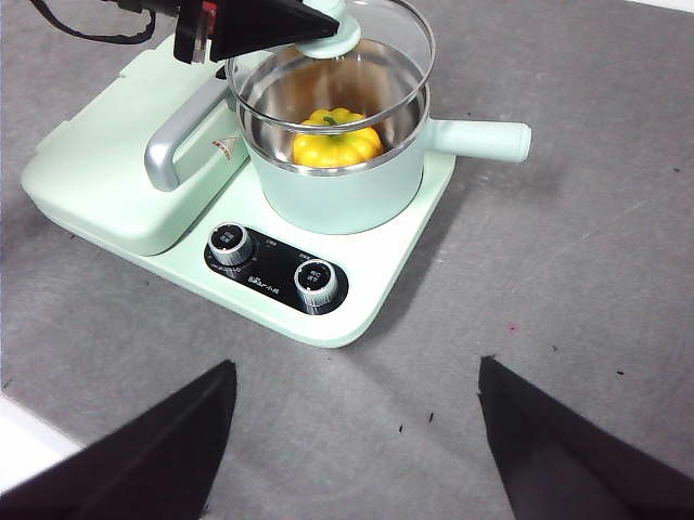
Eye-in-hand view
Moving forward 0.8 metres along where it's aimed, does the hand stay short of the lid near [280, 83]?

no

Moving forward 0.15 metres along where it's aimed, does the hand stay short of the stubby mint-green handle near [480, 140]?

yes

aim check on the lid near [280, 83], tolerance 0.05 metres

no

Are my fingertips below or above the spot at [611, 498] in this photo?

above

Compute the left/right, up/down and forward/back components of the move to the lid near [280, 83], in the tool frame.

left by 0.066 metres, up by 0.059 metres, forward by 0.348 metres

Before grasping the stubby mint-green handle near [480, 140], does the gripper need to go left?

no

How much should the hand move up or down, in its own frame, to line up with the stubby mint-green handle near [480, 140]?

up by 0.018 metres

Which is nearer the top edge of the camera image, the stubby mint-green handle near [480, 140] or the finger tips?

the stubby mint-green handle near [480, 140]

